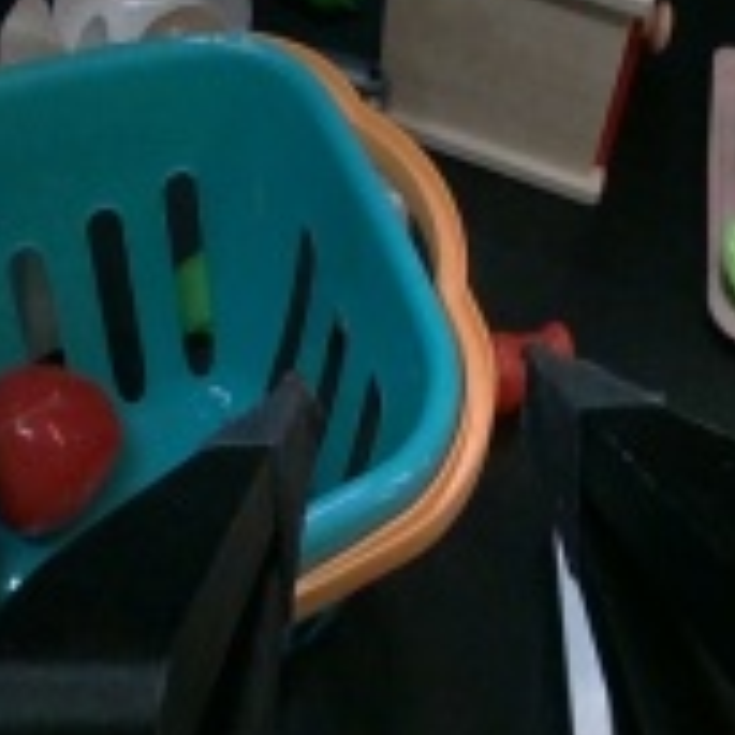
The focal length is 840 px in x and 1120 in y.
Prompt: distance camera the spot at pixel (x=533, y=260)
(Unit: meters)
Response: 0.431 m.

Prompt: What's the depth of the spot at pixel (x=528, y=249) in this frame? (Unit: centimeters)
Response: 43.5 cm.

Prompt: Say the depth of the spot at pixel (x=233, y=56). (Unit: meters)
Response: 0.308 m.

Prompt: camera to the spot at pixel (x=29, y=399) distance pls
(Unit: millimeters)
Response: 311 mm.

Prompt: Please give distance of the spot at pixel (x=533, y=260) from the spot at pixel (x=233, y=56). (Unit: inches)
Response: 7.4 in.

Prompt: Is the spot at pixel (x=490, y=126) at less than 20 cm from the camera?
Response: No.

